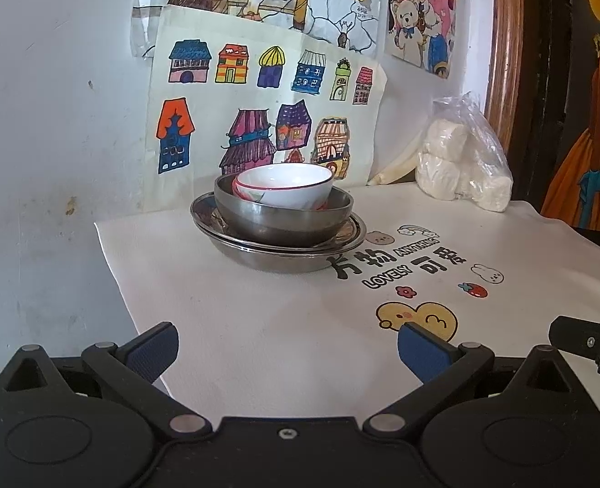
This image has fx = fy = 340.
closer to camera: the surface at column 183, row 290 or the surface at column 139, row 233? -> the surface at column 183, row 290
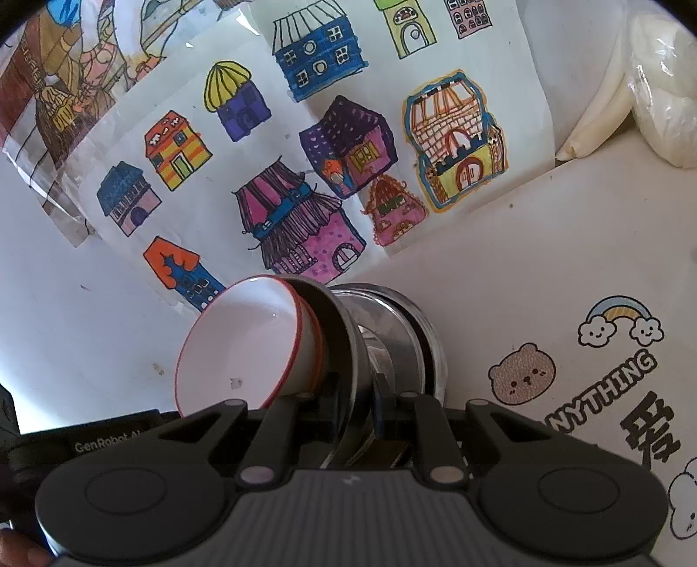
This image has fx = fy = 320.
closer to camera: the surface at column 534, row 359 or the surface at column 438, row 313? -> the surface at column 534, row 359
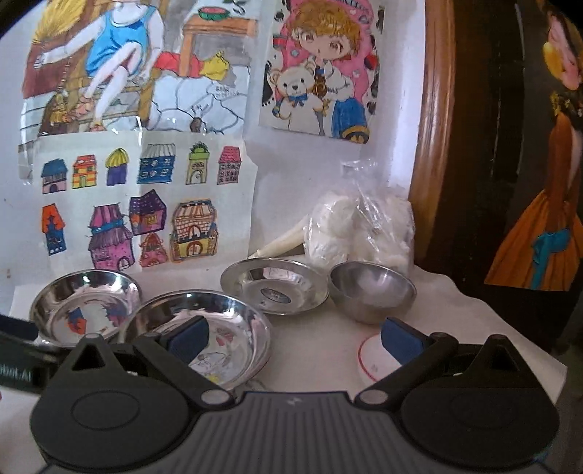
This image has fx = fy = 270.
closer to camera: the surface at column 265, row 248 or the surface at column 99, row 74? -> the surface at column 99, row 74
